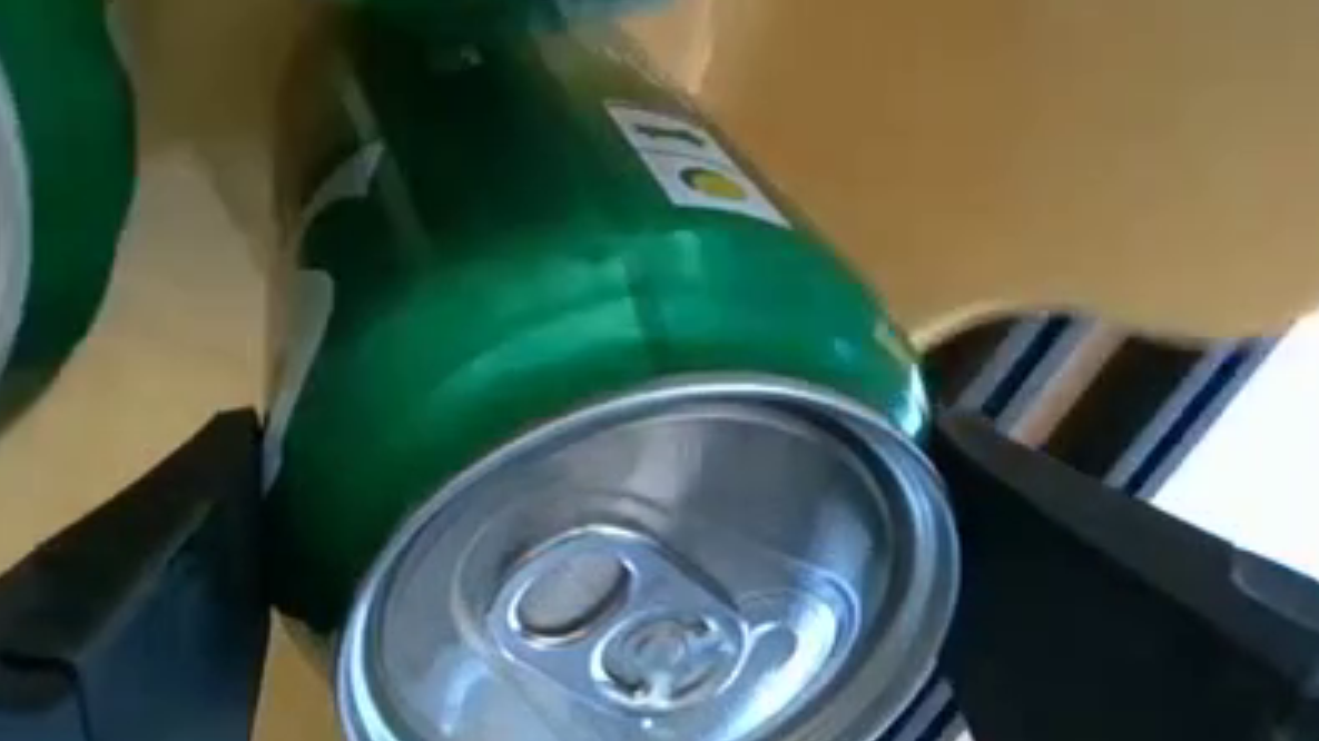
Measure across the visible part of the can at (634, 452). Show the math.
Physical span: about 5.5 cm
Edges: (270, 433), (930, 468)
Span in the image = sqrt((930 - 270)^2 + (468 - 433)^2) = 661 px
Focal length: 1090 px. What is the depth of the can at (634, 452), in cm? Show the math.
Depth = focal length * physical span / span in the image = 1090 * 5.5 / 661 = 9.1 cm
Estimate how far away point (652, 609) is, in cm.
9.5
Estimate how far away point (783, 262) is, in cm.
9.1
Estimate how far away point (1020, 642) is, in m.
0.090
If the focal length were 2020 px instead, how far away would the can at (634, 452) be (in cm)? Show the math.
Depth = focal length * physical span / span in the image = 2020 * 5.5 / 661 = 16.8 cm
